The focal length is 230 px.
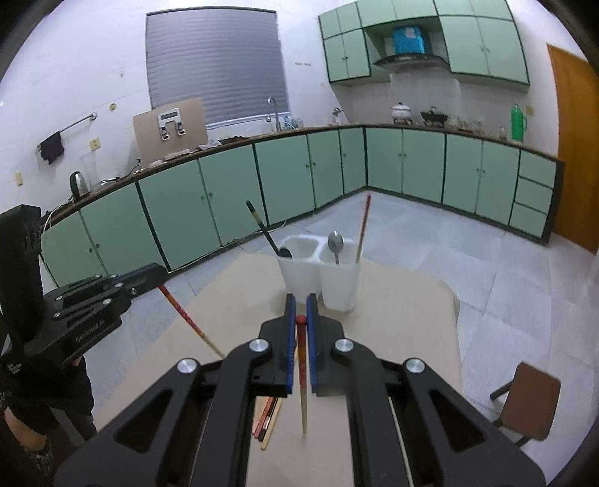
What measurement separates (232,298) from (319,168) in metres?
1.752

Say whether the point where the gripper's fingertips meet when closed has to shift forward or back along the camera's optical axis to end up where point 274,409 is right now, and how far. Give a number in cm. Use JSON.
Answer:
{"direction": "forward", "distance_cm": 14.3}

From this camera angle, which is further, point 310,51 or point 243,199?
point 310,51

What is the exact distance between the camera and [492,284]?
100.9cm

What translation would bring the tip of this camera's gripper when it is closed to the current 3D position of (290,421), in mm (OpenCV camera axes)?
(-15, 214, 127)

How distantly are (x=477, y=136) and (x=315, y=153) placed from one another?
4.867 feet

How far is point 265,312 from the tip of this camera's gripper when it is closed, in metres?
0.351

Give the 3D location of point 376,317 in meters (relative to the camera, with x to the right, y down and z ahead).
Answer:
(0.145, 0.137, 0.408)

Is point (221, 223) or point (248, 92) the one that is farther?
point (248, 92)

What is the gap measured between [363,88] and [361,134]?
2.938 ft

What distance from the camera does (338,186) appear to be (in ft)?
7.395

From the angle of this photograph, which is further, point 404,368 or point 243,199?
point 243,199

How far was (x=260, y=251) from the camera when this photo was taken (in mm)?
1662

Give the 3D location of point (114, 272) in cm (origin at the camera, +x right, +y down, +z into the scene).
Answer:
(-126.7, 18.5, 117.7)

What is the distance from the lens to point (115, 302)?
0.375ft

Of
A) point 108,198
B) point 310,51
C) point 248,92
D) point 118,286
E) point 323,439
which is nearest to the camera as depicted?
point 118,286

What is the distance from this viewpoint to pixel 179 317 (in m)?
0.461

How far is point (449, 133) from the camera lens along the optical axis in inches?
60.53

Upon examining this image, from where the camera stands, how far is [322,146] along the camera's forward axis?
1.955 metres

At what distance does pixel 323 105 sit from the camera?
2.438 meters

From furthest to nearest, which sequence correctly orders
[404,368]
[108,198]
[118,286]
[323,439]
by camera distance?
[108,198]
[323,439]
[118,286]
[404,368]

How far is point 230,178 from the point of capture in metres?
1.542

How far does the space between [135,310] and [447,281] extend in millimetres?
1969

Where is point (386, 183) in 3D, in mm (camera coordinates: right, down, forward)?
(961, -683, 2365)

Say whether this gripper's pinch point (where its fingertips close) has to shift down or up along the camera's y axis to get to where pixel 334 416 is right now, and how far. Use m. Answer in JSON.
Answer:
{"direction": "down", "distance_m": 0.205}

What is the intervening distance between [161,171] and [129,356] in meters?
1.132

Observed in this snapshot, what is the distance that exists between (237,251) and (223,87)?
60.43 inches
